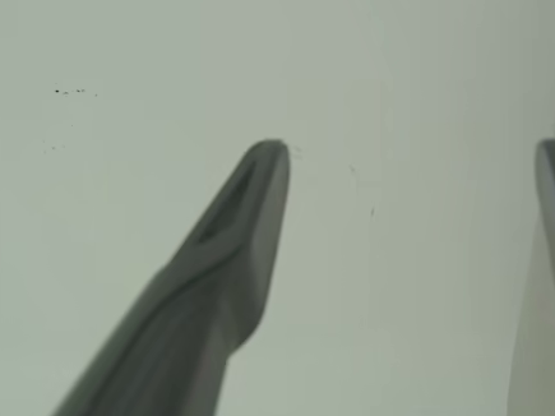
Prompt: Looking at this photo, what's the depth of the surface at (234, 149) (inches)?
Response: The camera is 31.1 inches from the surface at (234, 149).

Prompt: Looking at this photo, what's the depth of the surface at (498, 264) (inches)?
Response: The camera is 34.2 inches from the surface at (498, 264).

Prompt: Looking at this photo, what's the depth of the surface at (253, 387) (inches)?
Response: The camera is 45.1 inches from the surface at (253, 387).

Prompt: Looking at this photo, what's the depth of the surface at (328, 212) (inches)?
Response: The camera is 33.1 inches from the surface at (328, 212).

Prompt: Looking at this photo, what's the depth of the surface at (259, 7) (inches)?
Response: The camera is 25.7 inches from the surface at (259, 7).

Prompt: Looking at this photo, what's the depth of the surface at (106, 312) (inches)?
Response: The camera is 40.6 inches from the surface at (106, 312).

